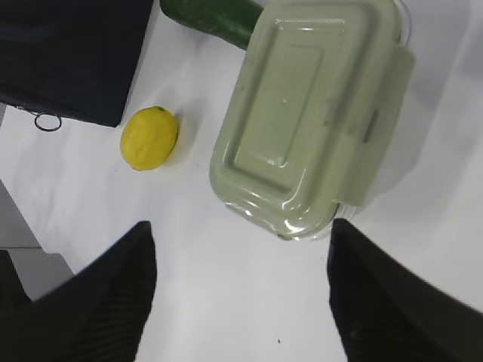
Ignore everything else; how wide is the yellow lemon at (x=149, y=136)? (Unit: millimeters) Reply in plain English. The yellow lemon at (x=149, y=136) is roughly 50 mm across.
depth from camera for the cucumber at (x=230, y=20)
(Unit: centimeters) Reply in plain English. The cucumber at (x=230, y=20) is at a depth of 30.5 cm.
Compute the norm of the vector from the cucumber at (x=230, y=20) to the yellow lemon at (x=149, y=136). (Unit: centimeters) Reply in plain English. In the real scene, the cucumber at (x=230, y=20) and the yellow lemon at (x=149, y=136) are separated by 13.2 cm, point to point.
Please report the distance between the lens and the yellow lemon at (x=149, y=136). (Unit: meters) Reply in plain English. The yellow lemon at (x=149, y=136) is at a depth of 0.359 m.
